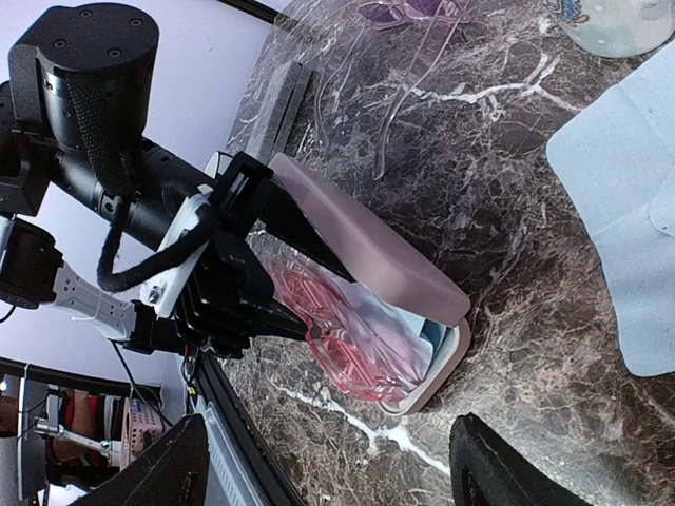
| left or right from the gripper to the cream seahorse mug near (594, 25) | right |
| gripper-frame vertical shift to the cream seahorse mug near (594, 25) | up by 13.3 cm |
| planar end effector move to the light blue cloth near (613, 155) | right by 13.0 cm and up by 7.4 cm |
| the cream seahorse mug near (594, 25) observed depth | 11.1 cm |
| the light blue cloth near (613, 155) forward distance from tips along the gripper's pointing direction | 7.1 cm |
